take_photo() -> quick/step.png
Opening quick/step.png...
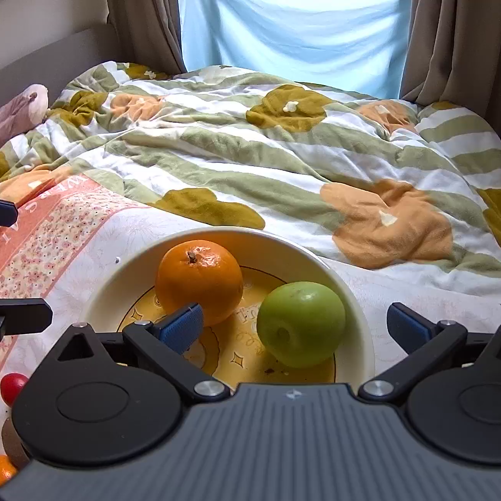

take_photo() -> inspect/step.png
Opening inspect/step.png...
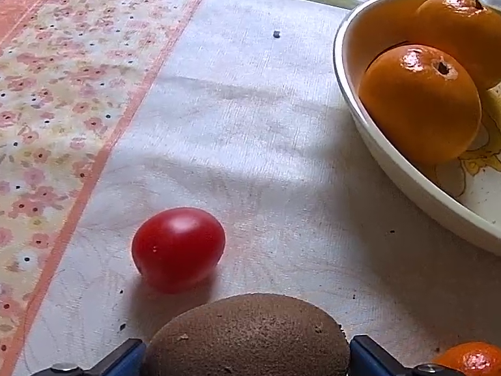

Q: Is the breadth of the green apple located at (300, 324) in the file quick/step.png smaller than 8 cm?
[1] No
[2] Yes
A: [2]
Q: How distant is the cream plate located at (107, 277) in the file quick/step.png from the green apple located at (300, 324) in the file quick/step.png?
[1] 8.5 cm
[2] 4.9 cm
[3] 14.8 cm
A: [3]
